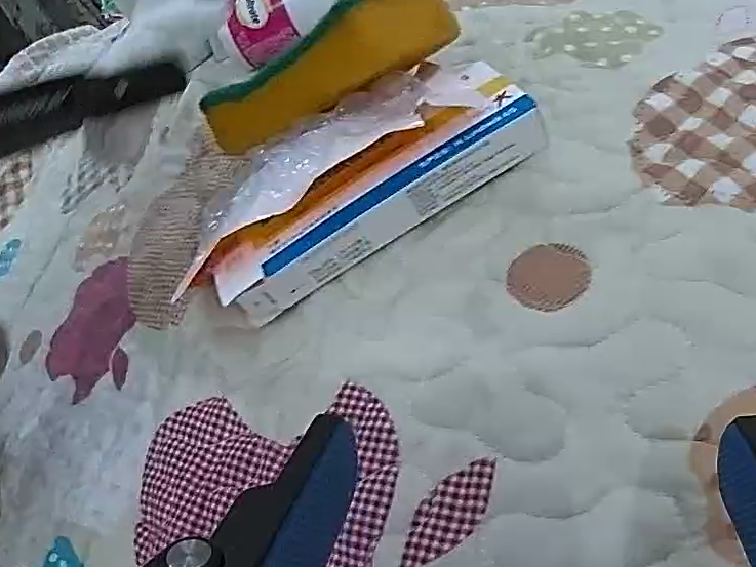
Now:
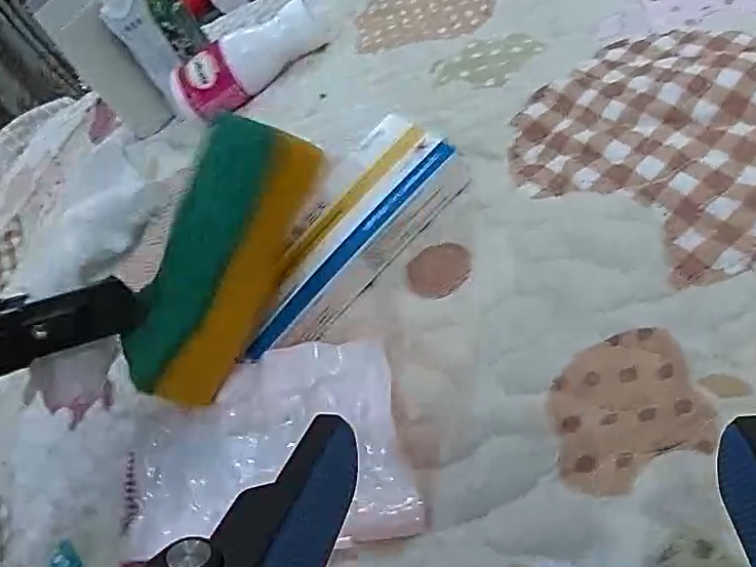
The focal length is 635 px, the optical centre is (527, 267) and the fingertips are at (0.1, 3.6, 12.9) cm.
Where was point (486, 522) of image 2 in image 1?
out of view
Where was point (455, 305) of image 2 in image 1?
[572, 321]
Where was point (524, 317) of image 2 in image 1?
[657, 346]
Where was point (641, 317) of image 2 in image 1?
out of view
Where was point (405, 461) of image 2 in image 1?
[513, 506]
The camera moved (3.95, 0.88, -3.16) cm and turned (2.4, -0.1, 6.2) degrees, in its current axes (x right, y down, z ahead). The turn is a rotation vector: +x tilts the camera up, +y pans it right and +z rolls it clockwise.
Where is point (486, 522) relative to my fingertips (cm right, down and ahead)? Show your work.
Same point in image 1: out of view, so can't triangulate
Depth by eye ≈ 15.9 cm
Right of the camera ≈ -1.1 cm
Down from the camera ≈ 6.8 cm
From the fingertips = (right, down, depth) − fingertips = (-1.1, 6.8, 15.9) − (0.1, 3.6, 12.9) = (-1.2, 3.2, 3.0) cm
If I closed now, would that point be between the fingertips? no
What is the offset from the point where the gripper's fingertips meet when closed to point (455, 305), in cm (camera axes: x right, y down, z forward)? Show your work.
Same point in image 1: (572, 321)
Lens distortion: small
With the camera's turn undone = (572, 321) rotated by (-2.4, 0.1, -6.2) degrees = (580, 343)
Shift in x = 580 − 455 = 125 px
Pixels from centre = 580 − 527 = 53 px
Depth = (focal length × move right − pixels from centre × move ahead) ÷ shift = (635 × 3.95 − 53 × (-3.16)) ÷ 125 = (2508.25 − (-167.48)) ÷ 125 = 2675.73 ÷ 125 = 21.4 cm
Right of the camera = (x − centre x) × depth ÷ focal length = (455 − 527) × 21.4 ÷ 635 = -2.4 cm
Down from the camera = (y − centre y) × depth ÷ focal length = (305 − 267) × 21.4 ÷ 635 = 1.3 cm
From the fingertips = (right, down, depth) − fingertips = (-2.4, 1.3, 21.4) − (0.1, 3.6, 12.9) = (-2.5, -2.3, 8.5) cm
If I closed now, would that point be between the fingertips? no
